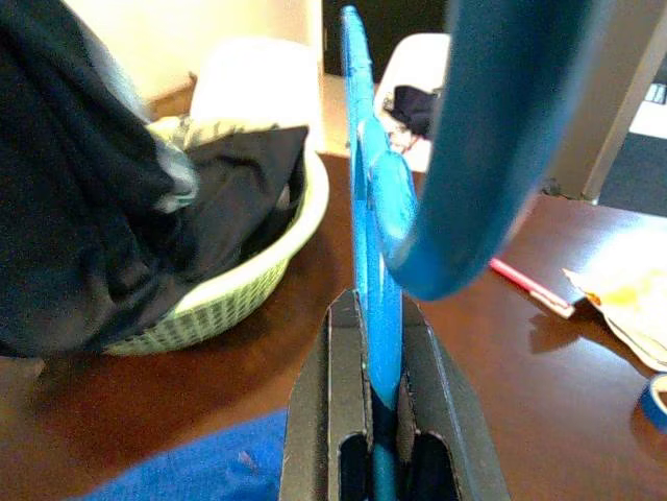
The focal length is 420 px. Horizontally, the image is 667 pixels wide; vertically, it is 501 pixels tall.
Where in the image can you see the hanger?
[365, 251]

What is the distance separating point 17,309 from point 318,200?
0.681ft

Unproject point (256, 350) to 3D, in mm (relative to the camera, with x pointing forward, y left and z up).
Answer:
(311, 58, -78)

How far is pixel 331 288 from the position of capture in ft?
1.19

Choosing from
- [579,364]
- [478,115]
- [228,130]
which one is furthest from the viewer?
[228,130]

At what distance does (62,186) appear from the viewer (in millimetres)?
216

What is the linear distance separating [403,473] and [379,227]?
0.136ft

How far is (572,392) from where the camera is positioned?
0.28 meters

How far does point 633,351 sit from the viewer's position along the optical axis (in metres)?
0.30

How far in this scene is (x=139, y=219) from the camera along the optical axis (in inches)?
10.91

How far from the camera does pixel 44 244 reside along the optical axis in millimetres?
216

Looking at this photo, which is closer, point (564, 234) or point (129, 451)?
point (129, 451)

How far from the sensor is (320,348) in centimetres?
8.2

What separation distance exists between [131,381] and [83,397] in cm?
3.1

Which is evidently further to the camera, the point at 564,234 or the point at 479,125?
the point at 564,234

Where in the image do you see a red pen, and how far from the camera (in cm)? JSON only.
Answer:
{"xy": [527, 285], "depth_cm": 35.2}

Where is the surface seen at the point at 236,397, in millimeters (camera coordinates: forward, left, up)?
(278, 66, -102)

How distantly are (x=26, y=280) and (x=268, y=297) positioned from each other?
0.583 feet

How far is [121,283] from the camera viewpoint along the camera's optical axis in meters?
0.24
